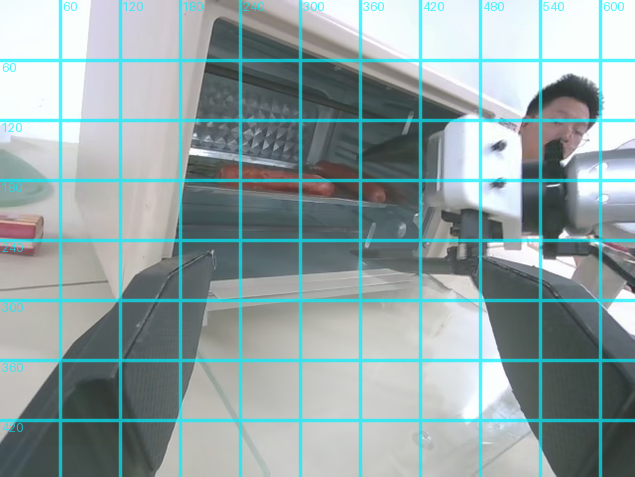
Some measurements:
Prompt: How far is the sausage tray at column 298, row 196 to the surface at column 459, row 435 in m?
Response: 0.205

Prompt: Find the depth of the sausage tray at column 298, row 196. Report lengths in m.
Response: 0.315

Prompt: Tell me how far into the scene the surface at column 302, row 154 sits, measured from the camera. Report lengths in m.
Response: 0.485

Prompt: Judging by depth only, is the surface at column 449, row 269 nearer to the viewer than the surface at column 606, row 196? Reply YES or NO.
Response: NO.

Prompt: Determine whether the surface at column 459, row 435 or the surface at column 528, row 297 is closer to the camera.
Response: surface at column 528, row 297

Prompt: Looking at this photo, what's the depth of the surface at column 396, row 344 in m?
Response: 0.335

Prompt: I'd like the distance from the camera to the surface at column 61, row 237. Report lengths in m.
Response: 0.350

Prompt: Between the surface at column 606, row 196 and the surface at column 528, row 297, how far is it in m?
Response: 0.179

